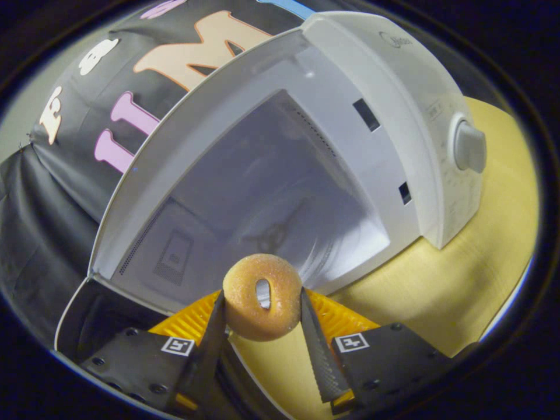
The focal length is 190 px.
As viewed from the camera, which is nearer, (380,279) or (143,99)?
(380,279)

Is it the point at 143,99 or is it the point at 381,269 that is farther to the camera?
the point at 143,99

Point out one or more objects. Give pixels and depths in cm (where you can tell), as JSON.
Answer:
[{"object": "round knob", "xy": [470, 146]}, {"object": "open door", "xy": [81, 326]}, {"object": "white microwave", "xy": [371, 76]}, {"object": "glazed doughnut", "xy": [241, 315], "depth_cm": 10.8}]

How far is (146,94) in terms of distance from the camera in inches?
12.74

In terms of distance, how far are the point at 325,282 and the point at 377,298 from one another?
6.5 cm

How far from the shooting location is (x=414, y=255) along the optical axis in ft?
0.531

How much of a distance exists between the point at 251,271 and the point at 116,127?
62.4 centimetres

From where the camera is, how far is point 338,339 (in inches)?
2.46

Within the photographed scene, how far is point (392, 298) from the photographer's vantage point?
146 millimetres

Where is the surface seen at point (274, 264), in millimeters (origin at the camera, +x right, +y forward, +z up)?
(-4, 139, -48)

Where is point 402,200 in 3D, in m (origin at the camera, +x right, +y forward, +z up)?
(0.100, 0.128, 0.009)

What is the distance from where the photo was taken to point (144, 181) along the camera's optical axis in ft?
0.316

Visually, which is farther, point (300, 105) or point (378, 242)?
point (378, 242)

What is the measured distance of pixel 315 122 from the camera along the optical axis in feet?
0.309

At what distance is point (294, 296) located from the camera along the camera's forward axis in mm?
124

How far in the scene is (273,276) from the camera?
13.2cm

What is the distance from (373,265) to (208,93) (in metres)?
0.208

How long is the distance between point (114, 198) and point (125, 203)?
13mm
